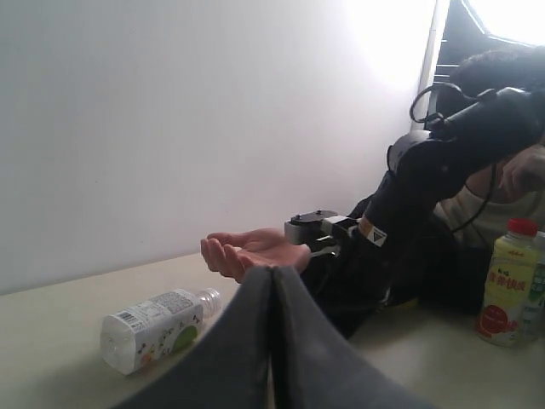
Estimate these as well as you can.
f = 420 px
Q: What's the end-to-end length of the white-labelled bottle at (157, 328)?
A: approximately 17.4 cm
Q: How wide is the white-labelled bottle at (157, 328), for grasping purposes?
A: approximately 7.1 cm
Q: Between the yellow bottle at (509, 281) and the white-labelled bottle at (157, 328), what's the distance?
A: approximately 50.1 cm
